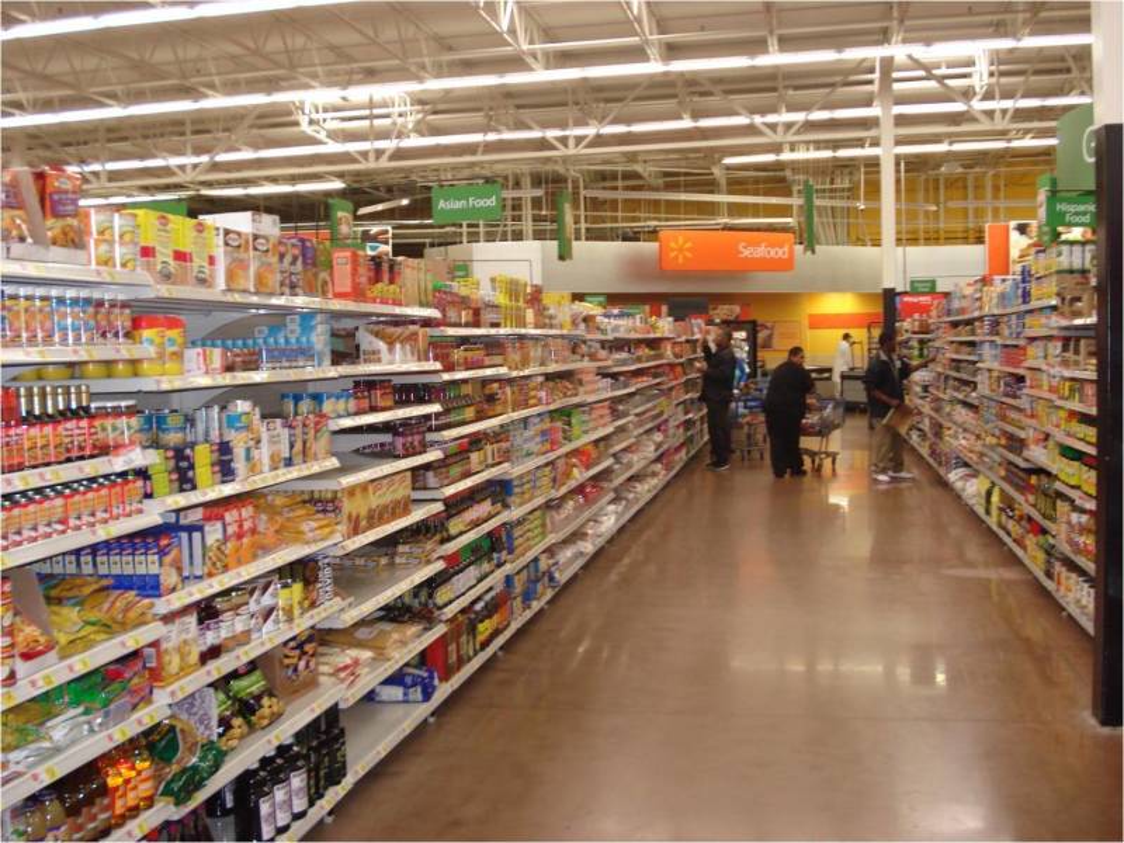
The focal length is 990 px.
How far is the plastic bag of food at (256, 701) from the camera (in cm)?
352.0
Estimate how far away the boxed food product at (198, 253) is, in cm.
330.1
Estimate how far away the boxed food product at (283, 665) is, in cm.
379.3
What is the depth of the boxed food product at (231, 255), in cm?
343.8
